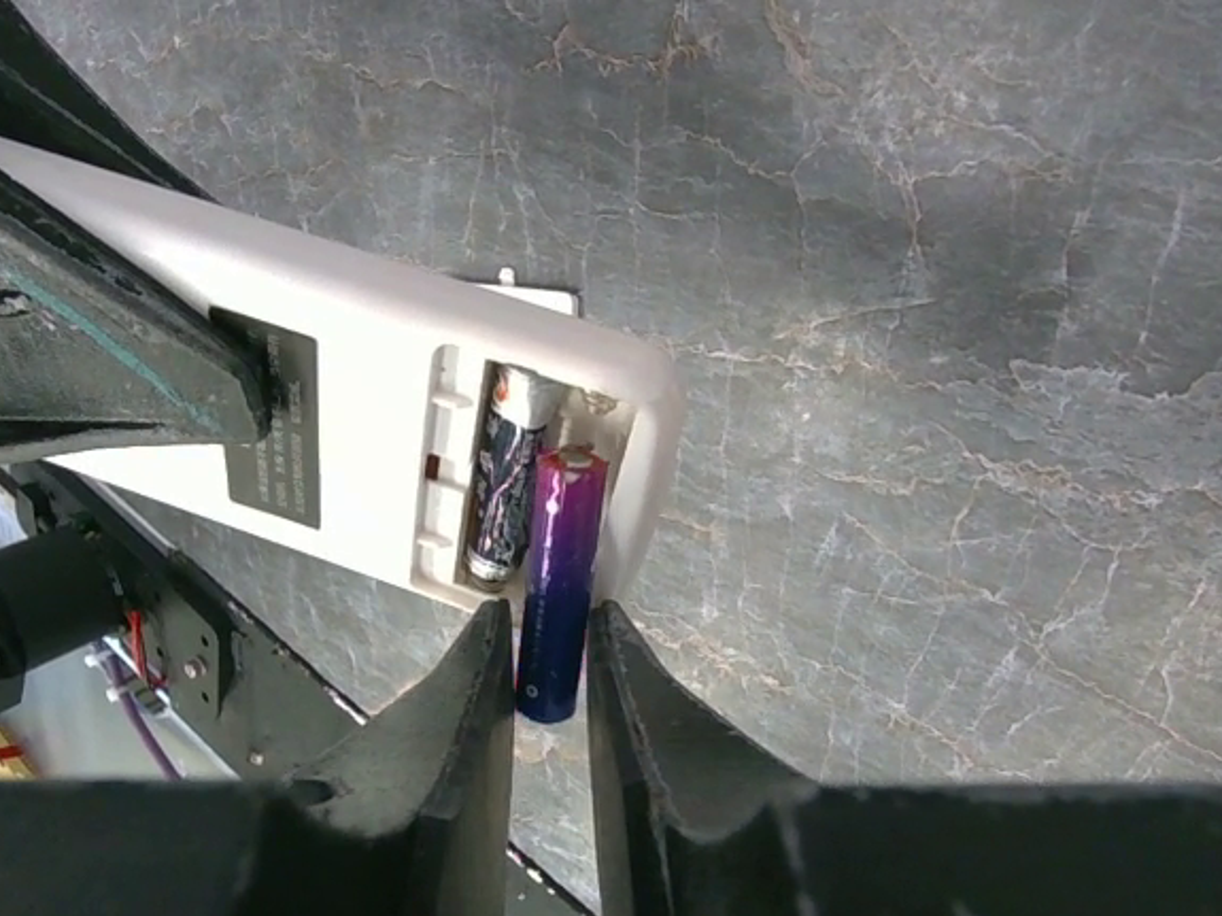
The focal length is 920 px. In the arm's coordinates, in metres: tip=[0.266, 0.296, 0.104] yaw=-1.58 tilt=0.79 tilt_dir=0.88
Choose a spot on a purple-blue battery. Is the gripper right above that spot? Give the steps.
Purple-blue battery: pixel (568, 472)
Spot straight below the gripper: (802, 451)
Offset right in the picture ≈ 0.009 m, ignoring height (the point only appears left of the landing spot because of the viewpoint)
Offset up in the picture ≈ 0.029 m, ignoring height (the point only appears below the landing spot because of the viewpoint)
Picture right, in the arm's axes = (cos(yaw), sin(yaw)) = (cos(-1.58), sin(-1.58)) = (-0.009, -1.000)
Picture up, in the arm's axes = (-sin(yaw), cos(yaw)) = (1.000, -0.009)
Move = offset right × picture right + offset up × picture up = 0.009 × (-0.009, -1.000) + 0.029 × (1.000, -0.009) = (0.029, -0.009) m
New position = tip + move = (0.266, 0.296) + (0.029, -0.009) = (0.295, 0.287) m
Length of the move = √(0.029² + (-0.009)²) = 0.030 m
Lined up (within 0.02 m)? 0.030 ≥ 0.02, so no
